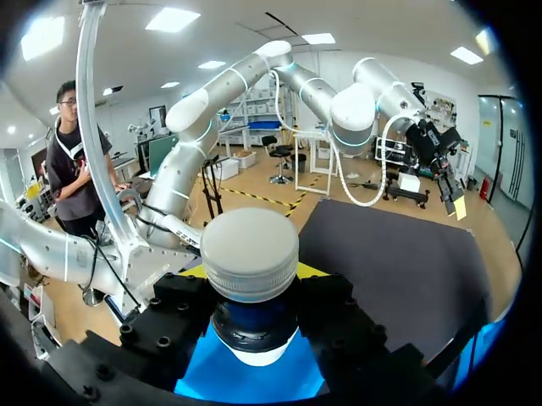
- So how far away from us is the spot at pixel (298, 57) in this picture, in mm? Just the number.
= 3201
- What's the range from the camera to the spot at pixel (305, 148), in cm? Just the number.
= 380.2
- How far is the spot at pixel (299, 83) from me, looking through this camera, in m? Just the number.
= 0.449
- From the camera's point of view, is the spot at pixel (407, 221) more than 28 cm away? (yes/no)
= Yes.
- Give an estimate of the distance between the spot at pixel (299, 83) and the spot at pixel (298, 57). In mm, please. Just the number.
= 4144
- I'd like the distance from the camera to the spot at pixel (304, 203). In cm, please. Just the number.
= 203.2
